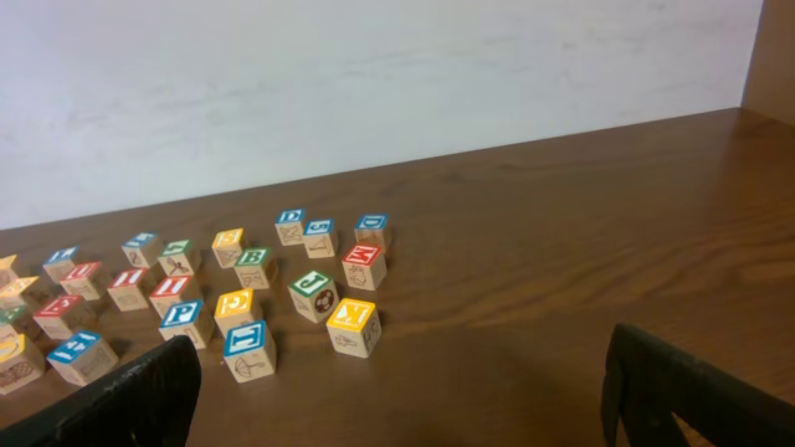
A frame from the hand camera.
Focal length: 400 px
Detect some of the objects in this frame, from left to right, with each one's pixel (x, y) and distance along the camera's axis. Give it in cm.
- wooden alphabet block: [31, 292]; 42.0 cm
- wooden alphabet block: [65, 314]; 37.0 cm
- wooden alphabet block: [82, 359]; 31.6 cm
- wooden alphabet block: [90, 281]; 41.9 cm
- wooden alphabet block: [129, 291]; 39.1 cm
- wooden alphabet block: [143, 250]; 45.8 cm
- wooden alphabet block: [172, 291]; 37.0 cm
- wooden alphabet block: [178, 257]; 42.9 cm
- wooden alphabet block: [190, 319]; 33.1 cm
- wooden alphabet block: [227, 246]; 42.9 cm
- wooden alphabet block: [237, 308]; 33.5 cm
- wooden alphabet block: [250, 349]; 29.3 cm
- wooden alphabet block: [256, 268]; 38.9 cm
- wooden alphabet block: [288, 225]; 44.9 cm
- wooden alphabet block: [314, 296]; 33.8 cm
- wooden alphabet block: [319, 237]; 41.9 cm
- wooden alphabet block: [354, 327]; 29.7 cm
- wooden alphabet block: [364, 266]; 36.2 cm

